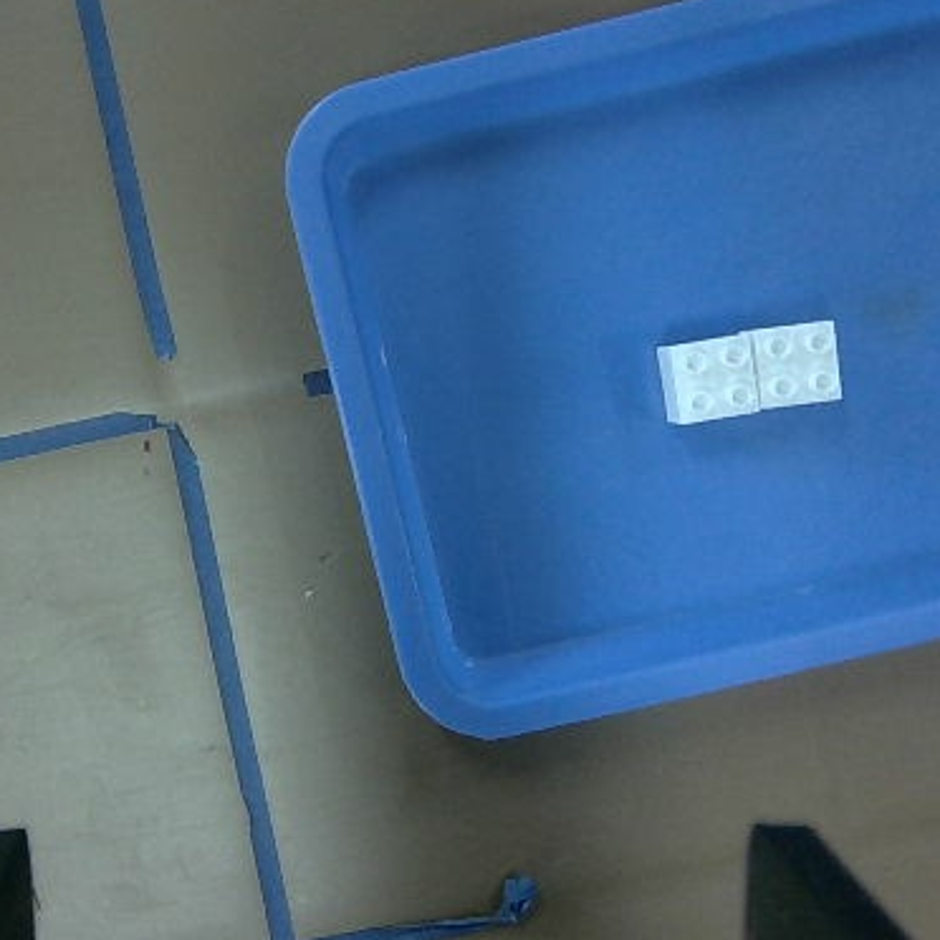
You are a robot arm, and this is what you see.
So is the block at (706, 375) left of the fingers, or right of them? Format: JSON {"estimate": "right"}
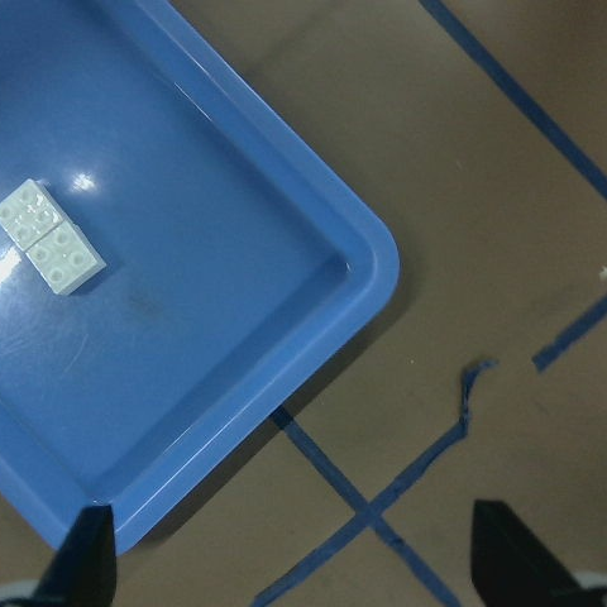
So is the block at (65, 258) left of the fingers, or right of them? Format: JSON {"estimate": "left"}
